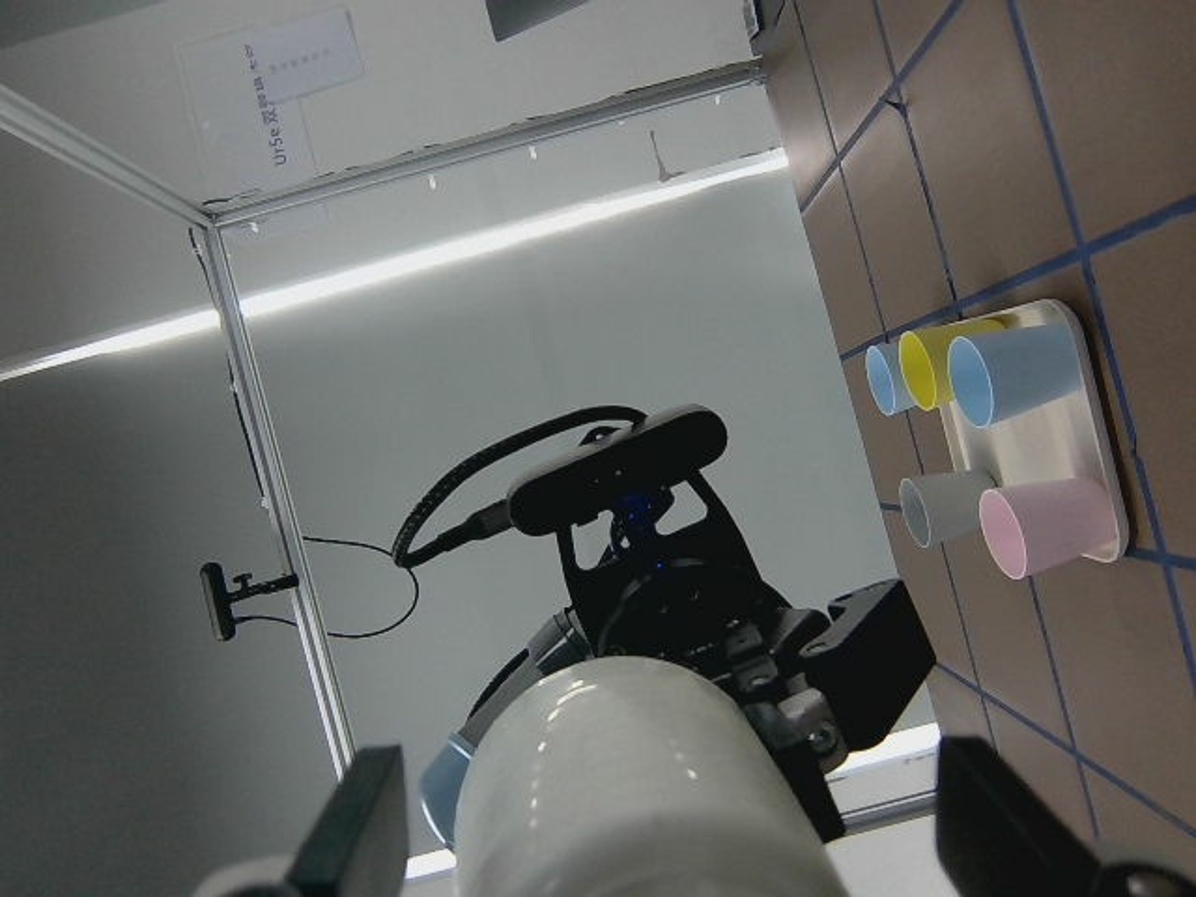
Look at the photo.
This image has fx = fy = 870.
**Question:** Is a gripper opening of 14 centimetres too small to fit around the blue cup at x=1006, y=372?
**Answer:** No.

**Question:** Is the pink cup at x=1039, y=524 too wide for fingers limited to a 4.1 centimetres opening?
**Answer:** Yes.

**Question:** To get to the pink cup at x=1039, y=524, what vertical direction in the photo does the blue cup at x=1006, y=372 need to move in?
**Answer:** Down.

